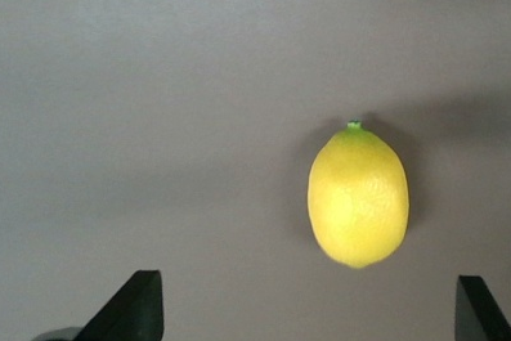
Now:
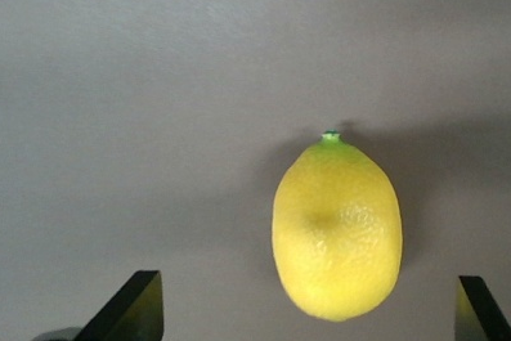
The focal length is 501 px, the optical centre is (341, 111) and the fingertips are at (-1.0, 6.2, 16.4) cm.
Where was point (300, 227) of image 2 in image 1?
[331, 192]
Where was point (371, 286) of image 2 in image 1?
[385, 238]
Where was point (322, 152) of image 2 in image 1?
[347, 136]
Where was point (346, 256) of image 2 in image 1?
[366, 215]
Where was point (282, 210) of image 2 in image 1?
[317, 180]
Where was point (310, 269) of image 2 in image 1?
[339, 225]
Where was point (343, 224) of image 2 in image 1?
[364, 190]
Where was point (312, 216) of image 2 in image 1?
[341, 185]
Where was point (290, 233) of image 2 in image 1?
[323, 198]
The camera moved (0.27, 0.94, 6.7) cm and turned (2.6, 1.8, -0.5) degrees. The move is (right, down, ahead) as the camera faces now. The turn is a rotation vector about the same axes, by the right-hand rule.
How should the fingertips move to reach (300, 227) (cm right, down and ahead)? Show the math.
Same point in image 1: (331, 192)
Lens distortion: small
Corrected for the turn = (331, 192) rotated by (-2.6, -1.8, 0.5) degrees = (314, 215)
Disparity in x = 314 − 300 = 14 px
Pixels from centre = 314 − 341 = -27 px
Depth = (focal length × move right − pixels from centre × move ahead) ÷ disparity = (501 × 0.27 − (-27) × 6.7) ÷ 14 = (135.27 − (-180.9)) ÷ 14 = 316.17 ÷ 14 = 22.6 cm
Right of the camera = (x − centre x) × depth ÷ focal length = (300 − 341) × 22.6 ÷ 501 = -1.8 cm
Down from the camera = (y − centre y) × depth ÷ focal length = (227 − 111) × 22.6 ÷ 501 = 5.2 cm
Offset = (right, down, depth) − fingertips = (-1.8, 5.2, 22.6) − (-1.0, 6.2, 16.4) = (-0.8, -1.0, 6.2) cm
Is that point where the fingertips would close? no
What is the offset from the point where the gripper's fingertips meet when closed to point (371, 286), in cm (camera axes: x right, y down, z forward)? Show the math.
Same point in image 1: (385, 238)
Lens distortion: small
Corrected for the turn = (385, 238) rotated by (-2.6, -1.8, 0.5) degrees = (368, 262)
Disparity in y = 262 − 286 = -24 px
Pixels from centre = 262 − 111 = 151 px
Depth = (focal length × move down − pixels from centre × move ahead) ÷ disparity = (501 × 0.94 − 151 × 6.7) ÷ (-24) = (470.94 − 1011.7) ÷ (-24) = -540.76 ÷ (-24) = 22.5 cm
Right of the camera = (x − centre x) × depth ÷ focal length = (371 − 341) × 22.5 ÷ 501 = 1.3 cm
Down from the camera = (y − centre y) × depth ÷ focal length = (286 − 111) × 22.5 ÷ 501 = 7.9 cm
Offset = (right, down, depth) − fingertips = (1.3, 7.9, 22.5) − (-1.0, 6.2, 16.4) = (2.3, 1.7, 6.1) cm
Is that point where the fingertips would close? no
